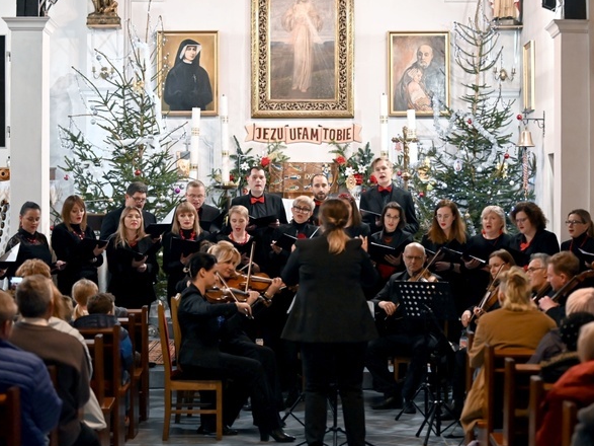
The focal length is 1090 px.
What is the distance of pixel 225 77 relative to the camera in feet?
49.5

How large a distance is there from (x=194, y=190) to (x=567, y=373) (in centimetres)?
568

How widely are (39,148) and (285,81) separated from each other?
5156 millimetres

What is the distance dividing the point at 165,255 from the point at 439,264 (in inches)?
88.0

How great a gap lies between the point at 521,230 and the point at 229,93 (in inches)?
280

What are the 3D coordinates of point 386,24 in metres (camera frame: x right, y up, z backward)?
(1.24, 2.75, -15.15)

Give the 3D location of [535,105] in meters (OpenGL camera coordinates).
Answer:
(3.05, 1.49, -13.93)

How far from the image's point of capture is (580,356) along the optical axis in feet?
13.7

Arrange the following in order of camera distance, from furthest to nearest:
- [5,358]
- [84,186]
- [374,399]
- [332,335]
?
[84,186] > [374,399] > [332,335] > [5,358]

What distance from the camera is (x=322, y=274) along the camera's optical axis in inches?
253

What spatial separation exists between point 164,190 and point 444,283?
20.9ft

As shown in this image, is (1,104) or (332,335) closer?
(332,335)

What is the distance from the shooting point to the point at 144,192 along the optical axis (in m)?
9.39

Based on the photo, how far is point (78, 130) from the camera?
48.0 feet

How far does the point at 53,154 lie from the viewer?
14508mm

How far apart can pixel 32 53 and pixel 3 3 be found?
4.58 m

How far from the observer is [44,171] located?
10678 millimetres

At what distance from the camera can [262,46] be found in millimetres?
15050

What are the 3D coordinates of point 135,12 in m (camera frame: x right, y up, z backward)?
(-2.24, 2.90, -15.08)

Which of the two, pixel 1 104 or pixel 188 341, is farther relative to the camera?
pixel 1 104

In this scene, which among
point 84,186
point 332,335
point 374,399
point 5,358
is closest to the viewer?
point 5,358

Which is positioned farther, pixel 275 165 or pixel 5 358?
pixel 275 165

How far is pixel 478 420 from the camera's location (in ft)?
19.7
